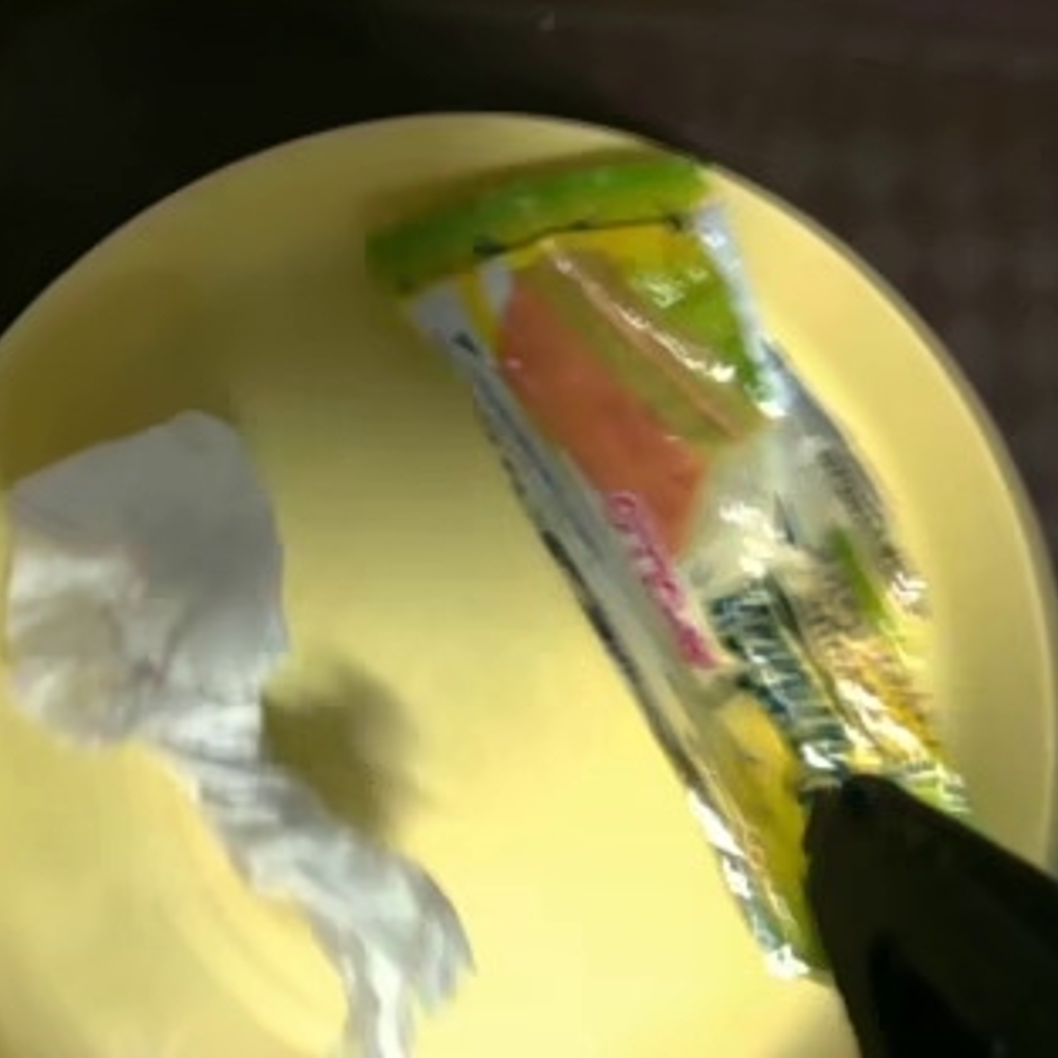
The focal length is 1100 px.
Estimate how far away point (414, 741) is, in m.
0.177
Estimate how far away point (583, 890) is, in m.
0.181
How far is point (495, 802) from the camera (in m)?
0.179
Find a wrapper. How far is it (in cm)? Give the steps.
Pixel: (684, 468)
Edge pixels: (590, 607), (854, 456)
Apparent span = √((854 - 590)² + (607 - 456)²) = 304 px
True span ≈ 5.0 cm
Depth = focal length · true span / apparent span = 1100 · 5.0 / 304 = 18.1 cm
